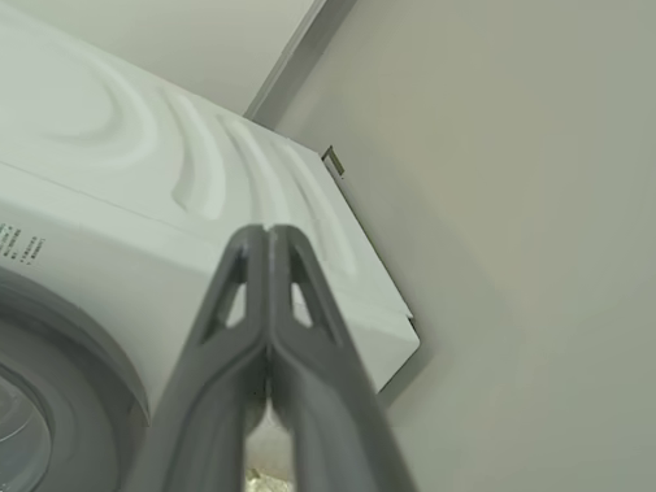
Prompt: In this picture, how far from the camera is the surface at (44, 7)? Roughly is fine.
Response: Estimated at 961 millimeters.

Prompt: How far do you reckon the surface at (44, 7) is from the surface at (183, 9)? Roughly is fine.
Response: About 226 millimeters apart.

Prompt: Given 2000 millimeters, is the surface at (399, 222) nearer the camera than that? (Y/N)
Response: Y

